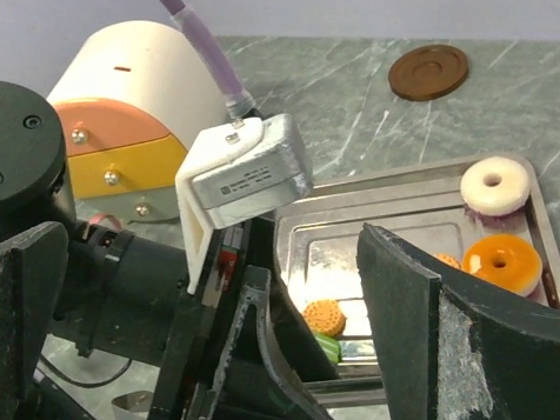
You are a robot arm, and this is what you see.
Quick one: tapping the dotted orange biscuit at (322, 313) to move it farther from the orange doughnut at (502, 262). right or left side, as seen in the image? right
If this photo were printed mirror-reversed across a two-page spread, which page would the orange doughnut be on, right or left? left
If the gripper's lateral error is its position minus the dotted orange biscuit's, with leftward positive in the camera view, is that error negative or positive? positive
